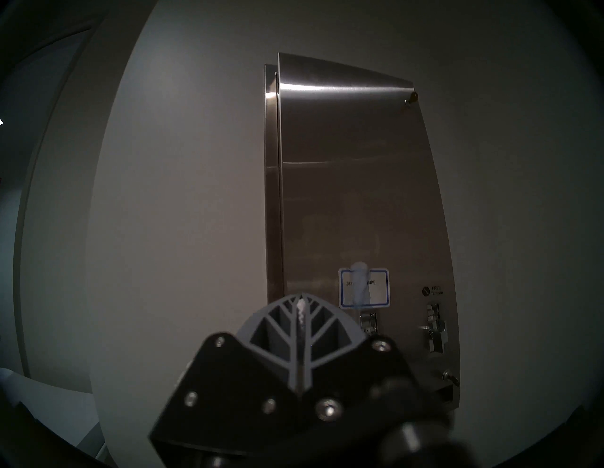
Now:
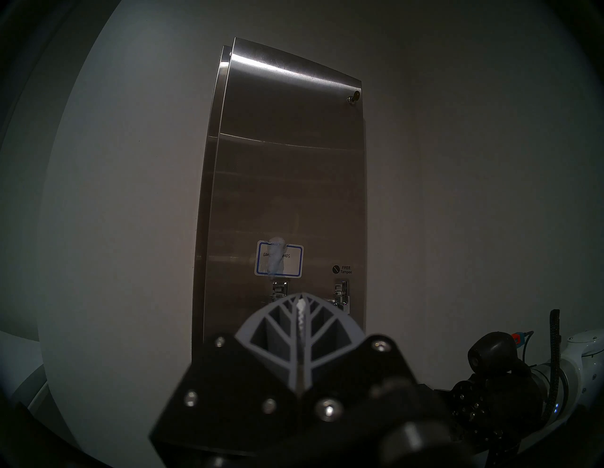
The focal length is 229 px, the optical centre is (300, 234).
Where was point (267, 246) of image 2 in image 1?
[349, 273]
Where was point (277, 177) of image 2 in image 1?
[348, 194]
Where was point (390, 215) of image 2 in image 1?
[465, 221]
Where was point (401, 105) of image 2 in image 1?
[451, 102]
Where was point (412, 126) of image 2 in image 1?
[466, 123]
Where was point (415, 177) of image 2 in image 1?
[481, 175]
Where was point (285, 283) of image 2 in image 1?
[373, 314]
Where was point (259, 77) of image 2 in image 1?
[311, 92]
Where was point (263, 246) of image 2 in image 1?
[345, 275]
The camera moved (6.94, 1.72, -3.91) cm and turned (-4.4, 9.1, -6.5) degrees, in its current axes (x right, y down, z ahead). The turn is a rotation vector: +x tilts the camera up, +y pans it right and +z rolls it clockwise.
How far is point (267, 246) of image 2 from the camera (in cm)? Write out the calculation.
Match in image 1: (349, 273)
Lens distortion: small
Without the rotation = (349, 273) rotated by (4.4, -9.1, 6.5) degrees = (308, 258)
Shift in x = 308 - 267 = 41 px
Pixels from centre = 308 - 300 = 8 px
Depth = (focal length * move right - pixels from centre * move ahead) / shift = (229 * 6.94 - 8 * (-3.91)) / 41 = (1589.26 - (-31.28)) / 41 = 1620.54 / 41 = 39.5 cm
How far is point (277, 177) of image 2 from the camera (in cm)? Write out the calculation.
Match in image 1: (348, 194)
Lens distortion: small
Without the rotation = (348, 194) rotated by (4.4, -9.1, 6.5) degrees = (317, 180)
Shift in x = 317 - 277 = 40 px
Pixels from centre = 317 - 300 = 17 px
Depth = (focal length * move right - pixels from centre * move ahead) / shift = (229 * 6.94 - 17 * (-3.91)) / 40 = (1589.26 - (-66.47)) / 40 = 1655.73 / 40 = 41.4 cm
